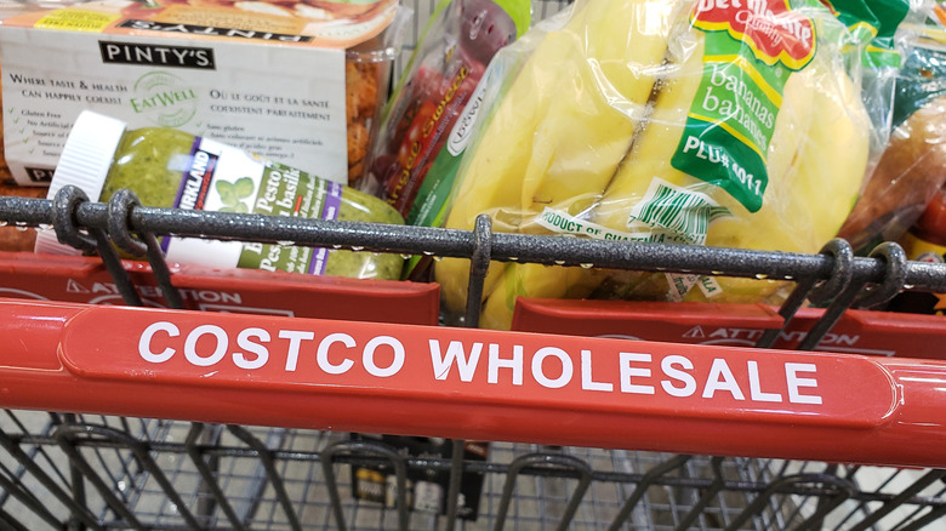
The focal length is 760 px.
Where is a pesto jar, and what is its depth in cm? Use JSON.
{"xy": [222, 192], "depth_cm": 34.9}
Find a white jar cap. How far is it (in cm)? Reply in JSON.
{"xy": [83, 166], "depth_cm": 33.0}
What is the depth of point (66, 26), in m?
0.37
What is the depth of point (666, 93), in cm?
30.9
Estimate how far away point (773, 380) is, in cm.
26.6
